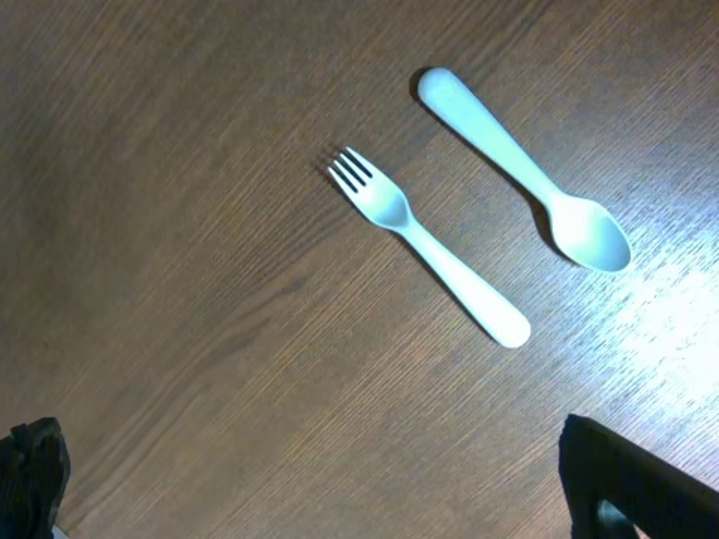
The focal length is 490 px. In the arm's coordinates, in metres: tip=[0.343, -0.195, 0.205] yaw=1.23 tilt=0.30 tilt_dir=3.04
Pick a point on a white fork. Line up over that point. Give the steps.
White fork: pixel (370, 189)
Spot straight below the gripper: (328, 277)
Gap right in the picture ≈ 0.025 m
Gap up in the picture ≈ 0.055 m
Picture right, in the arm's axes = (cos(yaw), sin(yaw)) = (cos(1.23), sin(1.23)) = (0.334, 0.942)
Picture up, in the arm's axes = (-sin(yaw), cos(yaw)) = (-0.942, 0.334)
Move = gap right × picture right + gap up × picture up = 0.025 × (0.334, 0.942) + 0.055 × (-0.942, 0.334) = (-0.043, 0.042) m
Target = tip + move = (0.343, -0.195) + (-0.043, 0.042) = (0.300, -0.153) m
Distance to move = √((-0.043)² + 0.042²) = 0.060 m
Lined up to begin with (within 0.02 m)? 0.060 ≥ 0.02, so no
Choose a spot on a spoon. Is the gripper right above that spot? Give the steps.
Spoon: pixel (590, 238)
Spot straight below the gripper: (328, 277)
Gap right in the picture ≈ 0.154 m
Gap up in the picture ≈ 0.027 m
Picture right, in the arm's axes = (cos(yaw), sin(yaw)) = (cos(1.23), sin(1.23)) = (0.334, 0.942)
Picture up, in the arm's axes = (-sin(yaw), cos(yaw)) = (-0.942, 0.334)
Move = gap right × picture right + gap up × picture up = 0.154 × (0.334, 0.942) + 0.027 × (-0.942, 0.334) = (0.026, 0.154) m
Target = tip + move = (0.343, -0.195) + (0.026, 0.154) = (0.369, -0.041) m
Distance to move = √(0.026² + 0.154²) = 0.156 m
Lined up (within 0.02 m)? 0.156 ≥ 0.02, so no
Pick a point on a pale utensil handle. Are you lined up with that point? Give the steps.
Pale utensil handle: pixel (496, 315)
Spot straight below the gripper: (328, 277)
Gap right in the picture ≈ 0.103 m
Gap up in the picture ≈ -0.021 m
Picture right, in the arm's axes = (cos(yaw), sin(yaw)) = (cos(1.23), sin(1.23)) = (0.334, 0.942)
Picture up, in the arm's axes = (-sin(yaw), cos(yaw)) = (-0.942, 0.334)
Move = gap right × picture right + gap up × picture up = 0.103 × (0.334, 0.942) + (-0.021) × (-0.942, 0.334) = (0.054, 0.090) m
Target = tip + move = (0.343, -0.195) + (0.054, 0.090) = (0.397, -0.105) m
Distance to move = √(0.054² + 0.090²) = 0.105 m
Lined up (within 0.02 m)? 0.105 ≥ 0.02, so no
